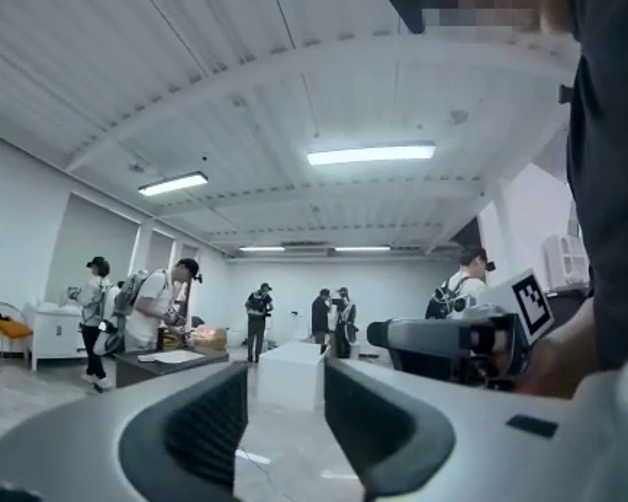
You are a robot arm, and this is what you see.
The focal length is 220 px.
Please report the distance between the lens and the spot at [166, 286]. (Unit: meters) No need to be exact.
1.49
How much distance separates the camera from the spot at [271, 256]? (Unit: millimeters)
5473
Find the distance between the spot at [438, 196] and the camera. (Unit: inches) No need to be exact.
108
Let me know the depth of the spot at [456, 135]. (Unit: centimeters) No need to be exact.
189
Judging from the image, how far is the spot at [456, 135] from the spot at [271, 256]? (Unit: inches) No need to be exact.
179
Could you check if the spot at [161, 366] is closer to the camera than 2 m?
yep
